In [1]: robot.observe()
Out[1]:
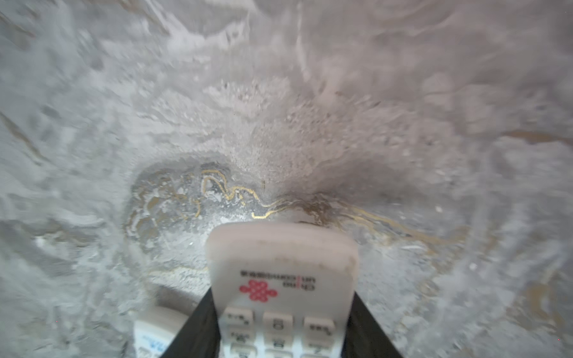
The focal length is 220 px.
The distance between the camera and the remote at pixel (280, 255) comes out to 6.4 centimetres.
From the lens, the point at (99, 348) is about 22.5 centimetres away.
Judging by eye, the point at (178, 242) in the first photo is 15.4 centimetres from the camera.
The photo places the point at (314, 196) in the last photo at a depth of 12.3 centimetres.
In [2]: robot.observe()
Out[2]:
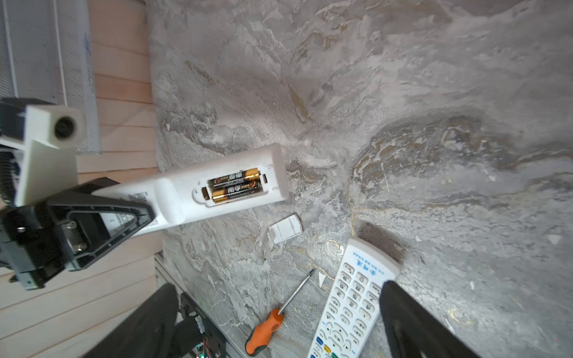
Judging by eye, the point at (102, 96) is 54.6 centimetres from the camera.
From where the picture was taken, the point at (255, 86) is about 30.7 centimetres away.
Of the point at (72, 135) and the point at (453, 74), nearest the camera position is the point at (453, 74).
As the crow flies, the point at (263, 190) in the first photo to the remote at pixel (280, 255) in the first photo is 6.7 centimetres.
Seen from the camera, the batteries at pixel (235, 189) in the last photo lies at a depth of 18.6 centimetres.
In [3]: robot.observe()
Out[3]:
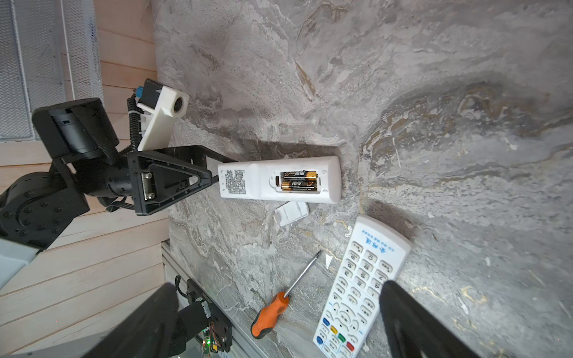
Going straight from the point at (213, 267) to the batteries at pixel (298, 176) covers 34.4 centimetres.
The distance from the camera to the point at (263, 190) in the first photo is 12.8 centimetres.
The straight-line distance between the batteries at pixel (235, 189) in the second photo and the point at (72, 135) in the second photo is 16.5 centimetres.
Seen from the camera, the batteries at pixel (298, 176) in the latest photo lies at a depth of 24.9 centimetres.
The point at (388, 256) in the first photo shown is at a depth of 12.7 centimetres.
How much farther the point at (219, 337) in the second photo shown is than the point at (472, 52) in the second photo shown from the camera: 29.5 centimetres.
